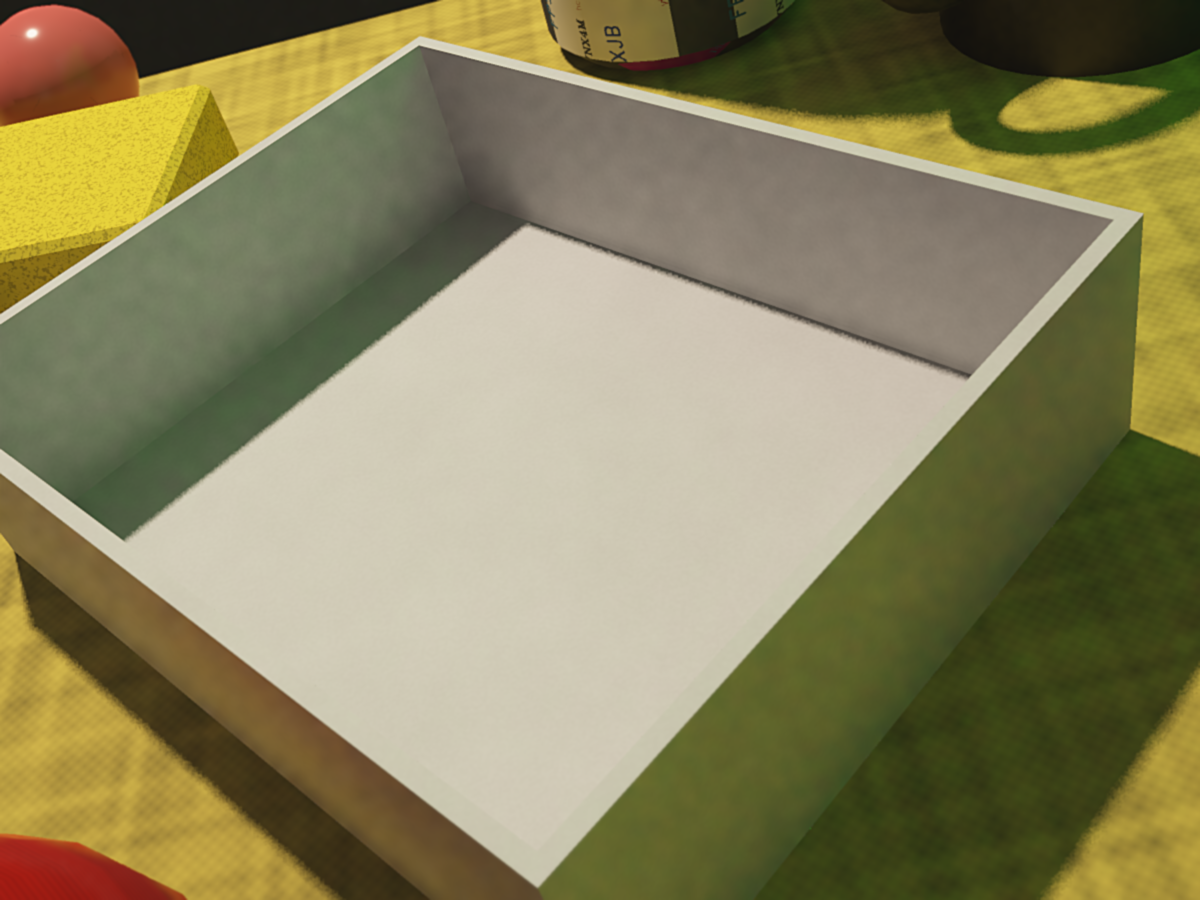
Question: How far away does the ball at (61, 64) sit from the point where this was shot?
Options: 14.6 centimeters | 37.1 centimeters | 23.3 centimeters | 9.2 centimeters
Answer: 37.1 centimeters

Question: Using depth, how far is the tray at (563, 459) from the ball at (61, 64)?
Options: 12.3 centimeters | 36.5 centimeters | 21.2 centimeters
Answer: 21.2 centimeters

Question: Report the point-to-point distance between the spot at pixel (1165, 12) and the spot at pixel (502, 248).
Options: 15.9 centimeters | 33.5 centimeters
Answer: 15.9 centimeters

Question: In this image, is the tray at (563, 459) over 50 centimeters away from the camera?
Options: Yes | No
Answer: No

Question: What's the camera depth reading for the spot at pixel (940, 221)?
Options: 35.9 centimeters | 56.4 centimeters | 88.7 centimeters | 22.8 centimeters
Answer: 22.8 centimeters

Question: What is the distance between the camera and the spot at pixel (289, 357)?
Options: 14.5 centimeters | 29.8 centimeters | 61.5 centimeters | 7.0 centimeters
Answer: 29.8 centimeters

